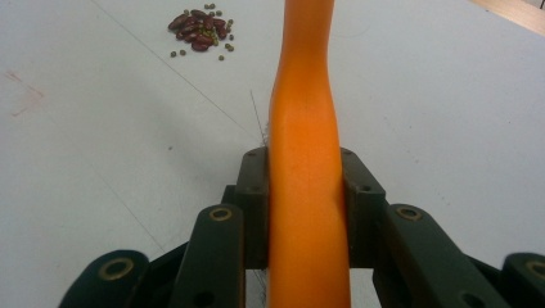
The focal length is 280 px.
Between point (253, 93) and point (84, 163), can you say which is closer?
point (84, 163)

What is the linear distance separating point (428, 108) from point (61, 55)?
1.004 feet

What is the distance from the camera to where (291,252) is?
0.074 meters

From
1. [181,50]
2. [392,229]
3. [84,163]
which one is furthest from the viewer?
[181,50]

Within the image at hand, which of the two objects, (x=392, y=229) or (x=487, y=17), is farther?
(x=487, y=17)

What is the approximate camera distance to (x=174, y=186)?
182mm

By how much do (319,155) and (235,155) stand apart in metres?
0.115

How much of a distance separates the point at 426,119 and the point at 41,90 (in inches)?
11.79

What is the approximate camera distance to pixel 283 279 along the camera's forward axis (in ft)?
0.236

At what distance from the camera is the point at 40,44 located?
23.2 centimetres

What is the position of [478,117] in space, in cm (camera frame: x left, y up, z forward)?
(-17.0, 3.0, 22.9)

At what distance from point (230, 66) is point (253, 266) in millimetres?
192

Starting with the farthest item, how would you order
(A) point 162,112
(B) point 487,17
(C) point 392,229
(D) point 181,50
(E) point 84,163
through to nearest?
(B) point 487,17, (D) point 181,50, (A) point 162,112, (E) point 84,163, (C) point 392,229

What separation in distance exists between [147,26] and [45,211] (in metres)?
0.174

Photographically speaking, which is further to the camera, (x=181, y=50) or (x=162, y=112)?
(x=181, y=50)

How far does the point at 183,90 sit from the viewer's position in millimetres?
220

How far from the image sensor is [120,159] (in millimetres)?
188

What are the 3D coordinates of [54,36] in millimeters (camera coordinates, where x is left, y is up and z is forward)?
(186, 101, 238)

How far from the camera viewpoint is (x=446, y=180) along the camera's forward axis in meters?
0.198

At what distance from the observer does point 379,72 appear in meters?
0.245

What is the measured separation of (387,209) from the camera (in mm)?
73

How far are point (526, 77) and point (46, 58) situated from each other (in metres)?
0.418

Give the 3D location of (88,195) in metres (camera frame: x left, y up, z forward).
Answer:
(0.116, -0.027, 0.175)
